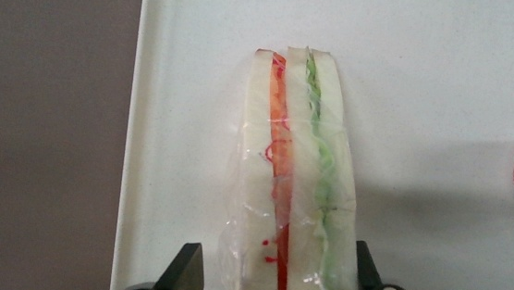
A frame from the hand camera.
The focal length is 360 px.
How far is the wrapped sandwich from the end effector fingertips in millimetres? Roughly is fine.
39 millimetres.
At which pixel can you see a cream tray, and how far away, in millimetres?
(444,36), 211 millimetres
